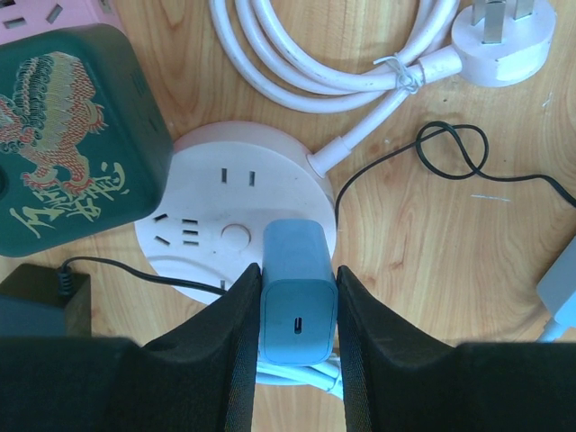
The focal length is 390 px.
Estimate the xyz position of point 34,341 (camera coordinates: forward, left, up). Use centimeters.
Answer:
(3.5, 2.3, -1.1)

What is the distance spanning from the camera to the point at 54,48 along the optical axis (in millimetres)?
99

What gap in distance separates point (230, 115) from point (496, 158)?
0.455 feet

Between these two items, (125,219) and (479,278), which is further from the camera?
(479,278)

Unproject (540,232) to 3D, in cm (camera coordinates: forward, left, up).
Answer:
(22.1, -14.9, -1.0)

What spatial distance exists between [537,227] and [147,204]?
0.213m

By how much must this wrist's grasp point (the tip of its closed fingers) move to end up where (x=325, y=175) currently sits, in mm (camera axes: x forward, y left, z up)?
(48, -14, 40)

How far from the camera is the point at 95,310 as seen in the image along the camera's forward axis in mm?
267

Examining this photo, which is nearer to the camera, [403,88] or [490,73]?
[490,73]

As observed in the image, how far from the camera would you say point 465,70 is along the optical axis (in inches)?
6.01

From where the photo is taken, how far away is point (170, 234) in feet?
0.642

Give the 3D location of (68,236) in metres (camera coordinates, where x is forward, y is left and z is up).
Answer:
(0.123, 0.068, -0.006)

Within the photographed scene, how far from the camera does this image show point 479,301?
0.821 ft

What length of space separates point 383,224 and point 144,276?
0.137m

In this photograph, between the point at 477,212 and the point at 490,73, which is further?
the point at 477,212

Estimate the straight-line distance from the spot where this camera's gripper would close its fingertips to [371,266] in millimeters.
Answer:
101

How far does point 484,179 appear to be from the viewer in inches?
8.08

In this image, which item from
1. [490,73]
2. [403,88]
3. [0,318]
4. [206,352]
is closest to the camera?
[206,352]

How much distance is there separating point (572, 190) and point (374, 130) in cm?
11.7

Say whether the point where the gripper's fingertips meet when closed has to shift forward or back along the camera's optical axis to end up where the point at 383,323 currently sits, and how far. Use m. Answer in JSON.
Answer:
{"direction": "back", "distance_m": 0.062}

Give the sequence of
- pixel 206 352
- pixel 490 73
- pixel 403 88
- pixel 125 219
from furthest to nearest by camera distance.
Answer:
pixel 403 88 > pixel 490 73 > pixel 125 219 > pixel 206 352

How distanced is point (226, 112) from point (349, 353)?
137 mm

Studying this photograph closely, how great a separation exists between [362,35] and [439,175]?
83 millimetres

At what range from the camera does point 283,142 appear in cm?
18.3

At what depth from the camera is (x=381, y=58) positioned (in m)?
0.163

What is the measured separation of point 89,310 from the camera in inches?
10.30

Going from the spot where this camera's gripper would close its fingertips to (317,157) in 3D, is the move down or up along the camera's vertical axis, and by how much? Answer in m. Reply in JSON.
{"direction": "up", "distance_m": 0.048}
